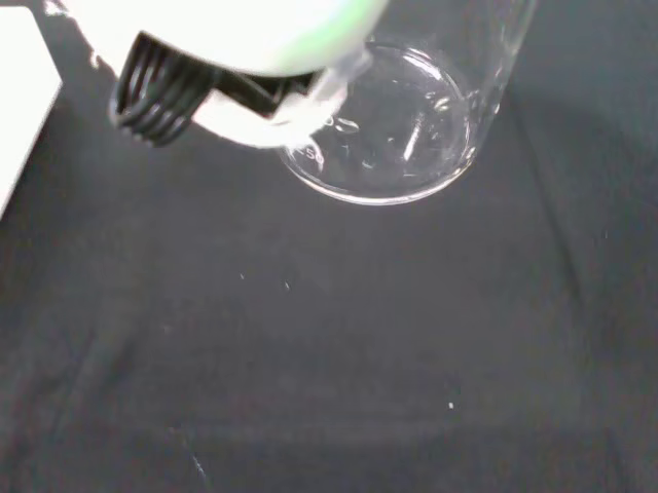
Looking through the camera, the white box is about 342mm away.
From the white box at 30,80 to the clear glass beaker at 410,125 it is 209mm.
